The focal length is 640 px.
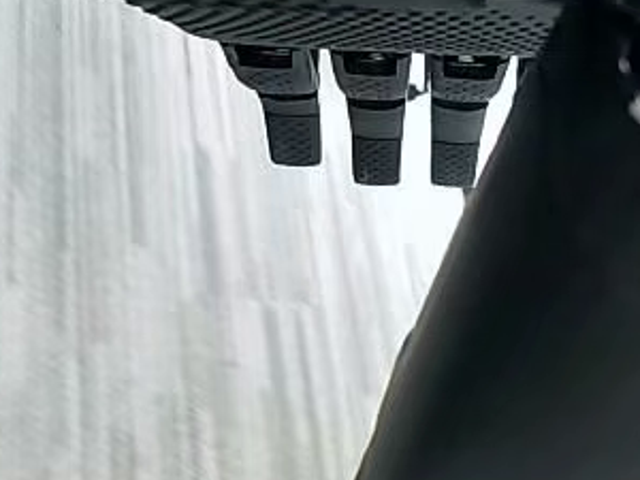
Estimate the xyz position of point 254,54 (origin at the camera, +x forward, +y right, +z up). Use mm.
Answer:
(123, -12, 35)

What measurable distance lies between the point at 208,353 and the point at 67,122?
341mm

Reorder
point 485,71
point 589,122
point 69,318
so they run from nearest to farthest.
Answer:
1. point 589,122
2. point 485,71
3. point 69,318

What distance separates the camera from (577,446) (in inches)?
2.77

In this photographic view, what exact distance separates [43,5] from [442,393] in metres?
0.92

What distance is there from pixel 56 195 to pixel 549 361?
81.3 centimetres

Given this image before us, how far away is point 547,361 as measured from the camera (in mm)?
67

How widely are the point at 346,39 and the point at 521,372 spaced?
0.05 metres

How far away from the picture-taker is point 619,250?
0.06 metres

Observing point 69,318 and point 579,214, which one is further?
point 69,318

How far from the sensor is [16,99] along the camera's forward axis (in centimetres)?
80.4

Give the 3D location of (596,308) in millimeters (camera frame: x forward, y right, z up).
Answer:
(61, 27, -7)

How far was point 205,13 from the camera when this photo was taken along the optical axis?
80 mm

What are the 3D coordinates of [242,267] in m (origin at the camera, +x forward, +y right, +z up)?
(1.020, -0.111, -0.039)

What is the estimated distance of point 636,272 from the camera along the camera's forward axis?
0.06m

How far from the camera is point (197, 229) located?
3.186ft

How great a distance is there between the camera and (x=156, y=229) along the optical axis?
2.989 ft

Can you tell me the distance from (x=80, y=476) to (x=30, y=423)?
7.6cm

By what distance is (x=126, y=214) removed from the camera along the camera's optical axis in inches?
34.71

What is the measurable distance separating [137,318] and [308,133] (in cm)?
72.1

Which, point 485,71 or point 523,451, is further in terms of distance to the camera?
point 485,71

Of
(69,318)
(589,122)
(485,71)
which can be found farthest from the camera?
(69,318)

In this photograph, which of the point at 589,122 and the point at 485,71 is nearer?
the point at 589,122
